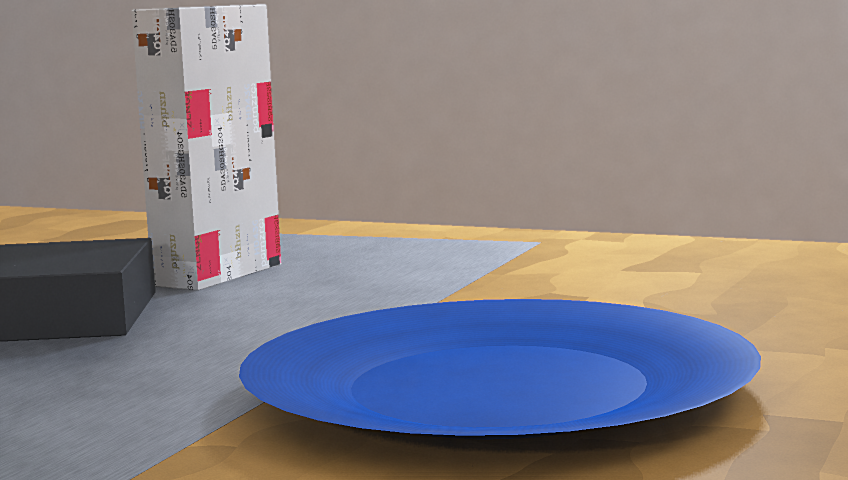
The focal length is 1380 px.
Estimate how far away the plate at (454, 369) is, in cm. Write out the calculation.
Actual size ≈ 23.2 cm
Endpoints: (240, 369), (759, 369)
Size in the image = 759 − 240 = 519 px
Depth = focal length × actual size ÷ size in the image = 1380 × 23.2 ÷ 519 = 61.7 cm
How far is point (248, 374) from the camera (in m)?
0.621
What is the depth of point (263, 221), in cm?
94.9
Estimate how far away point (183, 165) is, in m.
0.881
